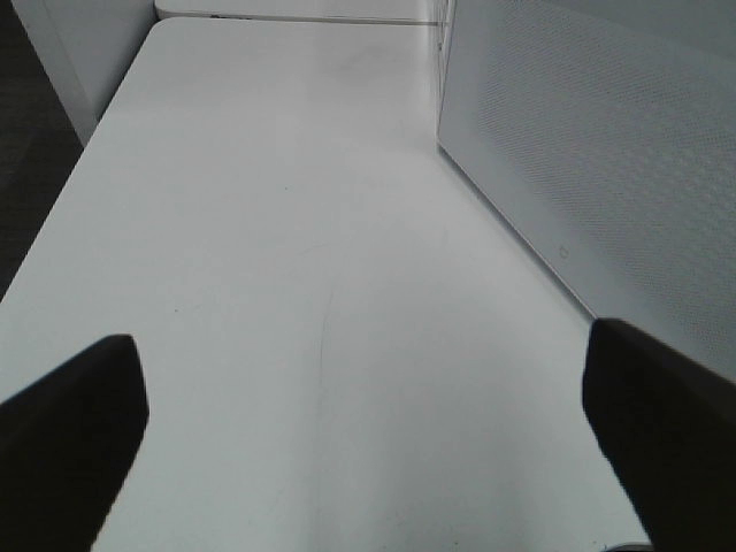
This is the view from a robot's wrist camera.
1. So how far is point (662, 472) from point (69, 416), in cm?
9.9 cm
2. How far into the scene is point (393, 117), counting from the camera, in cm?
58.7 cm
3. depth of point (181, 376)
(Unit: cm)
40.0 cm
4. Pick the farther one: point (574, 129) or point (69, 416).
point (574, 129)
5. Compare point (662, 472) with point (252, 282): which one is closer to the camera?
point (662, 472)
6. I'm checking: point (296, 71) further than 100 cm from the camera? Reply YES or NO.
NO
